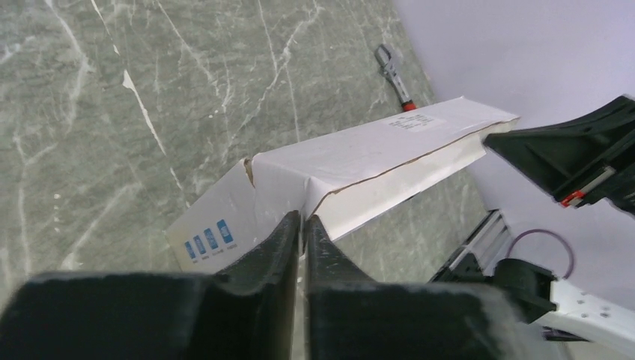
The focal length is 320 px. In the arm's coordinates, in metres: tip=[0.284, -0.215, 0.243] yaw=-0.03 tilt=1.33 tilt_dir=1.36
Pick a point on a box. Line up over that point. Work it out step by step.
Box: at (344, 174)
Going straight down, the gripper lands at: (179, 267)
Offset right in the image ≈ 0.024 m
Offset up in the image ≈ 0.028 m
Image right, in the arm's axes = (cos(yaw), sin(yaw)) = (cos(-0.03), sin(-0.03)) = (1.000, -0.030)
Image up, in the arm's axes = (-sin(yaw), cos(yaw)) = (0.030, 1.000)
Move = offset right · image right + offset up · image up = 0.024 · (1.000, -0.030) + 0.028 · (0.030, 1.000) = (0.025, 0.027) m
Goal = tip + move = (0.284, -0.215) + (0.025, 0.027) = (0.309, -0.188) m
Distance to move = √(0.025² + 0.027²) = 0.037 m
Lined up before the move (within 0.02 m)? 0.037 ≥ 0.02, so no
